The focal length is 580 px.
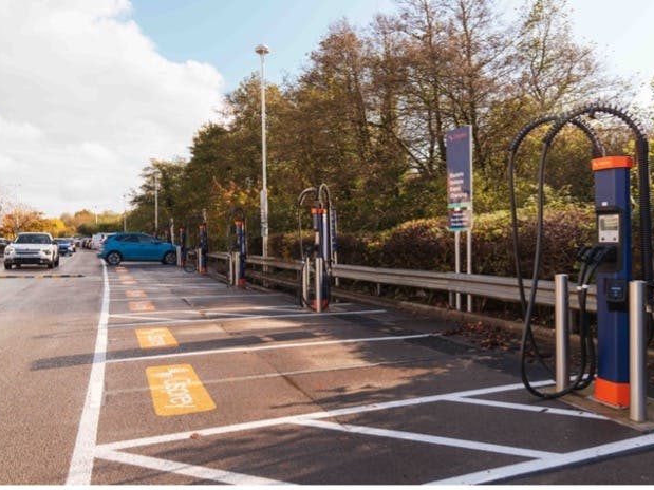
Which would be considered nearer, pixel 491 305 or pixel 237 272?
pixel 491 305

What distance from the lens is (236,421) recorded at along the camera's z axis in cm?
463

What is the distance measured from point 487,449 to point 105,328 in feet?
23.6

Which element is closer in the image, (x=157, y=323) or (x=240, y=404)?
(x=240, y=404)

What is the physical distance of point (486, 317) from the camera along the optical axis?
8.63 m

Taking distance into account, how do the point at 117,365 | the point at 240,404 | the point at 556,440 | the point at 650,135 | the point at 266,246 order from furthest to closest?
the point at 266,246, the point at 650,135, the point at 117,365, the point at 240,404, the point at 556,440

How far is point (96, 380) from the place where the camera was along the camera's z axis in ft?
19.7

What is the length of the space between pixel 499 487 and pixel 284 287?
13.6m

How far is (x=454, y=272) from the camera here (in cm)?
949

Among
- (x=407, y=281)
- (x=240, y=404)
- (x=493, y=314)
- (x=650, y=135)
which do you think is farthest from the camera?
(x=650, y=135)

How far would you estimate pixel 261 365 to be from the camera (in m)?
6.59

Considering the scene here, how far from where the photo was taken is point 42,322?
10.1 meters

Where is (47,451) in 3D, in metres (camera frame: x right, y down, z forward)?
(-1.92, 1.42, 4.03)

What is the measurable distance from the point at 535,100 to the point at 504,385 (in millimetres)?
13863

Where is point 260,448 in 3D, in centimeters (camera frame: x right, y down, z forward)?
(-46, 141, 404)

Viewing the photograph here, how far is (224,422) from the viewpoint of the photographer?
4.61 m

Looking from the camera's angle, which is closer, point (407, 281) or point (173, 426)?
point (173, 426)

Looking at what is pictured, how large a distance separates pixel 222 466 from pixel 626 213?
3663mm

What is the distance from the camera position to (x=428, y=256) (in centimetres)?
1097

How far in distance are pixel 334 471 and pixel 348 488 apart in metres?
0.24

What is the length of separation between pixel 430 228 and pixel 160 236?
58.0 meters

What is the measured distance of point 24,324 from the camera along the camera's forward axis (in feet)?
32.6

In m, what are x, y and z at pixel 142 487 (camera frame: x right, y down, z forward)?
(-1.09, 1.43, 3.46)
